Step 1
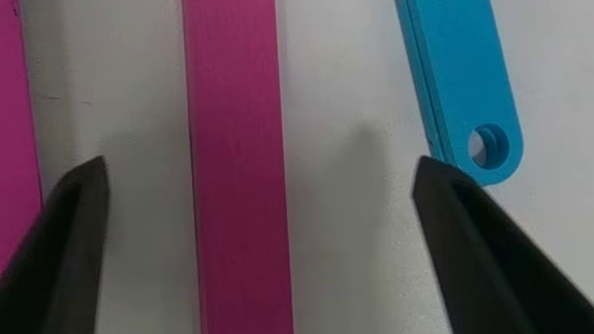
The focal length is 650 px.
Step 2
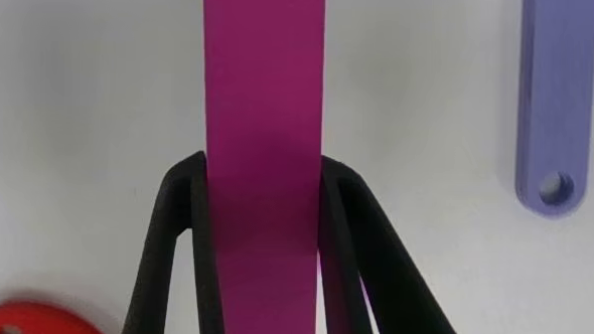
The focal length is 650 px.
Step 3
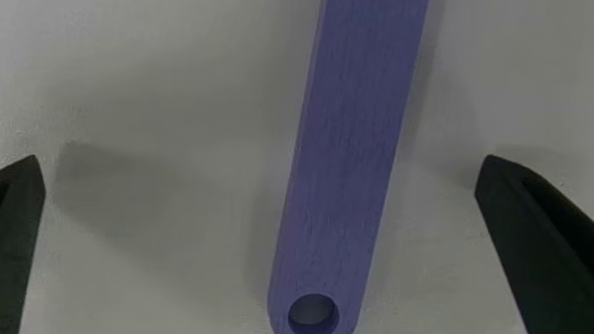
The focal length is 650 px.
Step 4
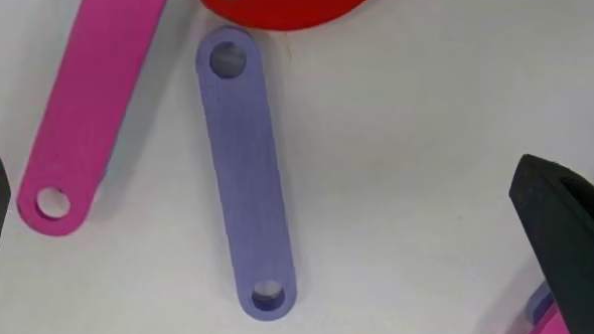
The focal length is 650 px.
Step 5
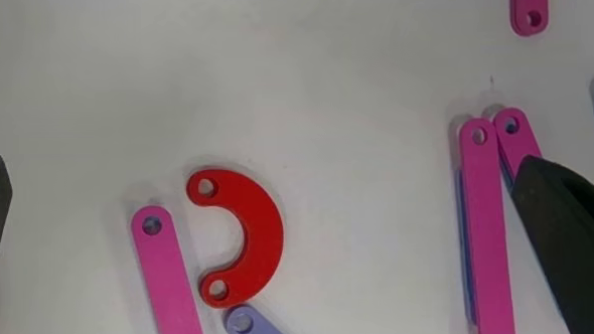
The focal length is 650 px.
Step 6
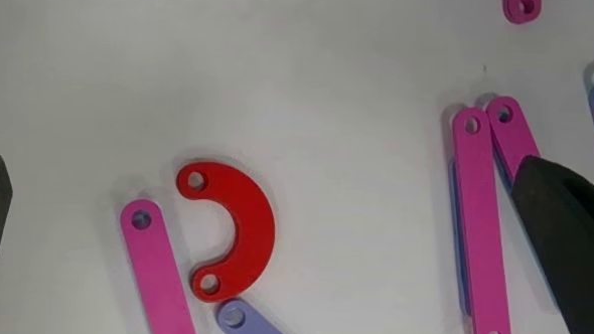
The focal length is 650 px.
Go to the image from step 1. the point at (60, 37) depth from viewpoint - 125 millimetres
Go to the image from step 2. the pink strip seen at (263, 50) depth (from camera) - 111 millimetres
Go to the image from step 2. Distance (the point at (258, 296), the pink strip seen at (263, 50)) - 46 millimetres
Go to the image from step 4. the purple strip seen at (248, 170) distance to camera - 187 millimetres
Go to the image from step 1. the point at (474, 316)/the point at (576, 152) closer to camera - the point at (474, 316)
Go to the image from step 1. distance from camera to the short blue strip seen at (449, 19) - 146 millimetres
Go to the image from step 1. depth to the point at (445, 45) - 146 millimetres
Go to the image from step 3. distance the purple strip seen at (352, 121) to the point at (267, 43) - 22 millimetres
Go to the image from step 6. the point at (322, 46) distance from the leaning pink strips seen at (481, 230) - 126 millimetres
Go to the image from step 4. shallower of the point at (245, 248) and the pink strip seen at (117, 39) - the pink strip seen at (117, 39)
